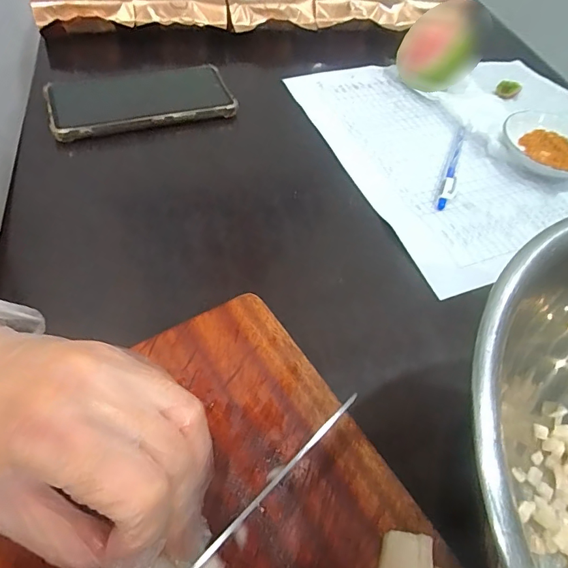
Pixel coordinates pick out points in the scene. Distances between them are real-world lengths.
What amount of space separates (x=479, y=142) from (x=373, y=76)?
0.144 metres

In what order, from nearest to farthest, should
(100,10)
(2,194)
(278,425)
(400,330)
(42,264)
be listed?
(278,425) < (400,330) < (42,264) < (100,10) < (2,194)

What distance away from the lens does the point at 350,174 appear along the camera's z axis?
38.2 centimetres

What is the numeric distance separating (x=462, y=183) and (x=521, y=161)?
0.213 feet

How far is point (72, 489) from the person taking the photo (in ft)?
0.448

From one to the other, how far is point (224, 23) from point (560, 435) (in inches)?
19.39

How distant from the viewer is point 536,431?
23.6 centimetres

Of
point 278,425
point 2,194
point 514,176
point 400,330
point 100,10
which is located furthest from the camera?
point 2,194

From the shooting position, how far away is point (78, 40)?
0.472 m

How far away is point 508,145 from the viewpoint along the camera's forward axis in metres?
0.404

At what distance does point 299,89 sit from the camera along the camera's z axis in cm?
45.2

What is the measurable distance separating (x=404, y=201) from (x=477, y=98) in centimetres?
19.0

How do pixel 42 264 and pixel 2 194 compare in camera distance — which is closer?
pixel 42 264

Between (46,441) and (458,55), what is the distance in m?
0.606

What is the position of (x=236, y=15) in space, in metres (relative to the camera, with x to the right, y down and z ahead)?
(-0.052, -0.294, 0.475)

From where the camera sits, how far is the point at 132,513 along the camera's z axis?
0.439ft

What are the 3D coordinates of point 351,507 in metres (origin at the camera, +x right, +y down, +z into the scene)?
(0.031, 0.103, 0.198)

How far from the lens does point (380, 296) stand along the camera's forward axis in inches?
11.72

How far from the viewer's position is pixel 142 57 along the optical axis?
18.85 inches

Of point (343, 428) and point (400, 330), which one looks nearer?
point (343, 428)

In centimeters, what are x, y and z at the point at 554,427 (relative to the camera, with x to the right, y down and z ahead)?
(14.9, 7.9, 23.8)

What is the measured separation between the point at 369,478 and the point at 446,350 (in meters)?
0.109

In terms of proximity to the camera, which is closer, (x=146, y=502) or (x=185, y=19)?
(x=146, y=502)
